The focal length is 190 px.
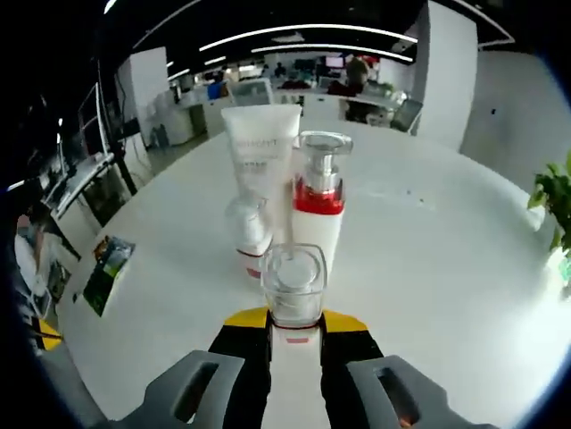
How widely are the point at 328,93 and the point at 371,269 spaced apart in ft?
7.307

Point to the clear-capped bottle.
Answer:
[293, 288]

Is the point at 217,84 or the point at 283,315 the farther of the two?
the point at 217,84

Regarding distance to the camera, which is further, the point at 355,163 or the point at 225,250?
the point at 355,163

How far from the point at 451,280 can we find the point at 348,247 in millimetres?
175

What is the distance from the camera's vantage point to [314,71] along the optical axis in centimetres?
351.4

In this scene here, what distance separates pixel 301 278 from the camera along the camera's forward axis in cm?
7.9

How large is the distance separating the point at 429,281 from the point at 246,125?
0.924 feet

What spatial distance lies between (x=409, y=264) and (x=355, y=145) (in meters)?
0.438

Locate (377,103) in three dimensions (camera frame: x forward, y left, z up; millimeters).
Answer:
(1749, -944, 1414)

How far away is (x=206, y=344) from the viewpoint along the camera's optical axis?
0.521 feet

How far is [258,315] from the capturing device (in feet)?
0.301

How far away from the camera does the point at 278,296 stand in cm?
7.9

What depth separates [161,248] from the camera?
0.253 m

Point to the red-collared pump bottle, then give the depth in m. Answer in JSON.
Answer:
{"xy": [318, 207], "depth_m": 0.128}

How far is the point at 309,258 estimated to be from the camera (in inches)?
3.35

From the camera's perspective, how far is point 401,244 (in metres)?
0.259

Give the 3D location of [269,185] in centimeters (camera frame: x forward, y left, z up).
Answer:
(14.0, 2.1, 2.9)

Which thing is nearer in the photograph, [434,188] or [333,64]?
[434,188]

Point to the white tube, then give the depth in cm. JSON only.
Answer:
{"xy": [258, 170], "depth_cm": 13.3}

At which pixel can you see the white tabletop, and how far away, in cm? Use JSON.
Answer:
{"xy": [428, 268], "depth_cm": 22.4}
